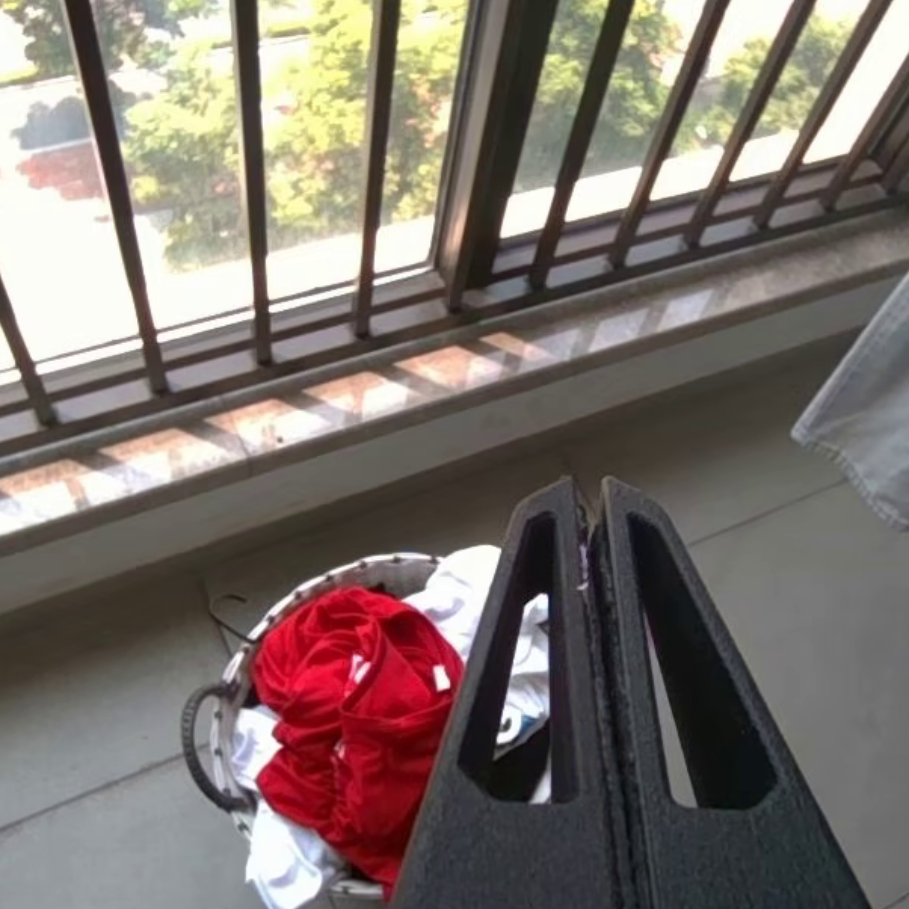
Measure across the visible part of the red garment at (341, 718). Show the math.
True span: about 25.4 cm
Edge pixels: (307, 824), (381, 596)
Apparent span = sqrt((381 - 307)^2 + (824 - 596)^2) = 240 px
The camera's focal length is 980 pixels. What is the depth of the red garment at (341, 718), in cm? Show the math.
Depth = focal length * true span / apparent span = 980 * 25.4 / 240 = 103.7 cm
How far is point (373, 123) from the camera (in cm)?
97.4
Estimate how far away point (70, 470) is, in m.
1.182
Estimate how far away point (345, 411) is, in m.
1.293
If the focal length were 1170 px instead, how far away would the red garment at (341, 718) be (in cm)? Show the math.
Depth = focal length * true span / apparent span = 1170 * 25.4 / 240 = 123.8 cm
